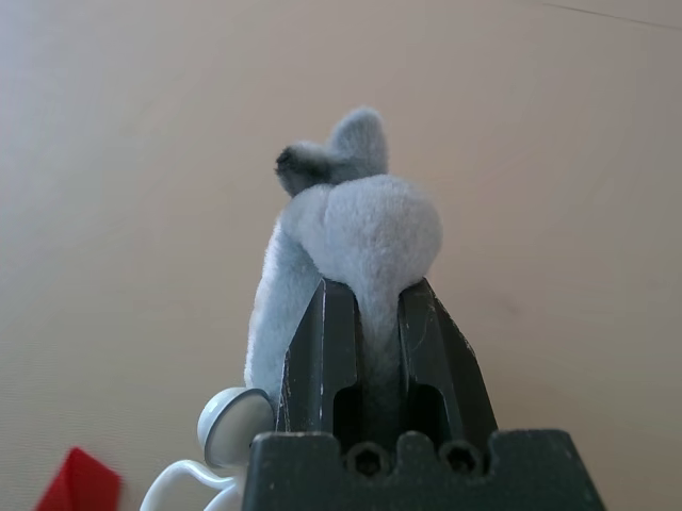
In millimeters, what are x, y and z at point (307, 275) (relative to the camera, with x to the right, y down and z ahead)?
(-7, 5, 112)

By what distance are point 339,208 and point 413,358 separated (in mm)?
41

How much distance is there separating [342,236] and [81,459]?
127mm

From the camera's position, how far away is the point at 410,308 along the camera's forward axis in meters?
0.093

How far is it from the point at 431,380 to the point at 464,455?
0.054 ft

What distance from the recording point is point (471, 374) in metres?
0.080

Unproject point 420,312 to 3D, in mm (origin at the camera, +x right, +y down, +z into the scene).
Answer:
(19, 12, 92)

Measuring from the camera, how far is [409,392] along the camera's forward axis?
0.078 meters

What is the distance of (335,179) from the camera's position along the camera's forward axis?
4.63 inches

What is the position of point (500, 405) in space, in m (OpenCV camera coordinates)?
(0.059, 0.053, 0.149)

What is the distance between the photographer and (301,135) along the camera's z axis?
0.238 metres

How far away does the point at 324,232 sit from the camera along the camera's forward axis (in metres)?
0.103

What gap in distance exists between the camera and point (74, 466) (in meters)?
0.142

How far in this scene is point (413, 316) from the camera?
0.091 m

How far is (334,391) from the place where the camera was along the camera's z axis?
72 mm

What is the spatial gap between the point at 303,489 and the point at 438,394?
0.031 m

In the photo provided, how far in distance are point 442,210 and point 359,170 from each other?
3.62 inches

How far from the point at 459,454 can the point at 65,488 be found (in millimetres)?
135
